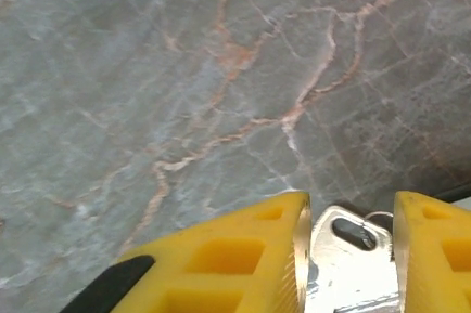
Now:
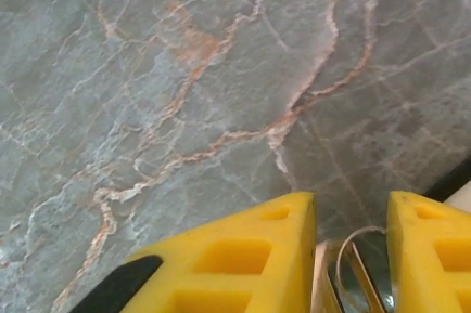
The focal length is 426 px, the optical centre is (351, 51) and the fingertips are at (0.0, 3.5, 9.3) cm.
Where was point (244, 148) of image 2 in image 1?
[265, 132]
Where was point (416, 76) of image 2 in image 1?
[392, 78]
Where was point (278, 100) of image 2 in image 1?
[290, 95]
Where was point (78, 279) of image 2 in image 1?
[138, 230]
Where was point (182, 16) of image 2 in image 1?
[223, 34]
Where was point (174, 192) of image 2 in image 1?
[212, 164]
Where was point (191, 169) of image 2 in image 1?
[225, 147]
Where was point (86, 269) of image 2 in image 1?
[145, 223]
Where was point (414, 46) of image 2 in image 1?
[390, 56]
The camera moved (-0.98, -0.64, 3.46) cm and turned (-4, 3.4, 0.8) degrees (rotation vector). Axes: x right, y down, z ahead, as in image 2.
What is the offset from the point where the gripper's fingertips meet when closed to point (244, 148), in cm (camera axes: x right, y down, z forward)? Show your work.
Same point in image 1: (265, 132)
Lens distortion: small
With the camera's turn undone = (265, 132) rotated by (4, -3.4, -0.8) degrees = (240, 104)
Parallax in y = 104 - 148 = -44 px
Pixels from centre = 104 - 51 = 53 px
Depth = (focal length * move down - pixels from centre * move ahead) / parallax = (426 * (-0.64) - 53 * 3.46) / (-44) = (-272.64 - 183.38) / (-44) = -456.02 / (-44) = 10.4 cm
Right of the camera = (x - centre x) * depth / focal length = (244 - 351) * 10.4 / 426 = -2.6 cm
Down from the camera = (y - centre y) * depth / focal length = (148 - 51) * 10.4 / 426 = 2.4 cm
Offset = (right, down, depth) - fingertips = (-2.6, 2.4, 10.4) - (0.0, 3.5, 9.3) = (-2.6, -1.1, 1.1) cm
Between the fingers? maybe
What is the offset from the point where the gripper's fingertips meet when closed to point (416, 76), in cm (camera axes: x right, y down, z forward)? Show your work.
Same point in image 1: (392, 78)
Lens distortion: small
With the camera's turn undone = (392, 78) rotated by (4, -3.4, -0.8) degrees = (367, 48)
Parallax in x = 367 - 416 = -49 px
Pixels from centre = 367 - 351 = 16 px
Depth = (focal length * move right - pixels from centre * move ahead) / parallax = (426 * (-0.98) - 16 * 3.46) / (-49) = (-417.48 - 55.36) / (-49) = -472.84 / (-49) = 9.6 cm
Right of the camera = (x - centre x) * depth / focal length = (416 - 351) * 9.6 / 426 = 1.5 cm
Down from the camera = (y - centre y) * depth / focal length = (76 - 51) * 9.6 / 426 = 0.6 cm
Offset = (right, down, depth) - fingertips = (1.5, 0.6, 9.6) - (0.0, 3.5, 9.3) = (1.5, -2.9, 0.3) cm
Between the fingers? no
